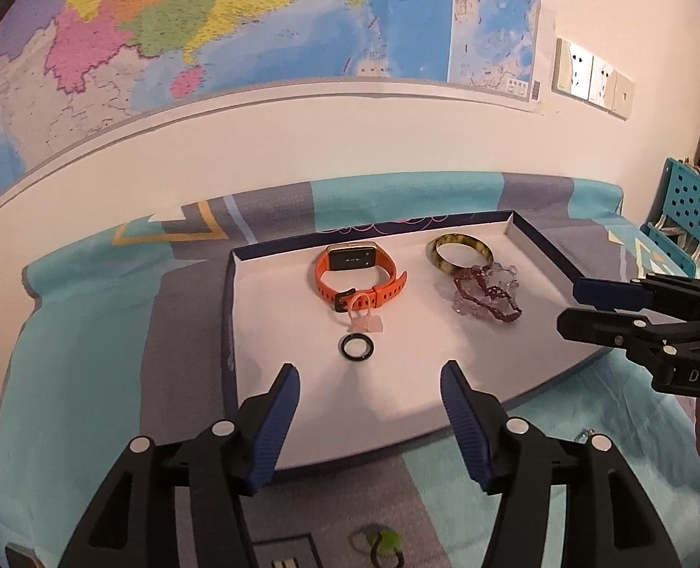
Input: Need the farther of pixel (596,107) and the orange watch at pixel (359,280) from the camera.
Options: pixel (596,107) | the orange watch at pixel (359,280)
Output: pixel (596,107)
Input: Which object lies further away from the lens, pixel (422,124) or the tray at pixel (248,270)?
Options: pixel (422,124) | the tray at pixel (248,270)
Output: pixel (422,124)
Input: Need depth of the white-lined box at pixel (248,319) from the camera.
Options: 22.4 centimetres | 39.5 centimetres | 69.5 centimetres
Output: 22.4 centimetres
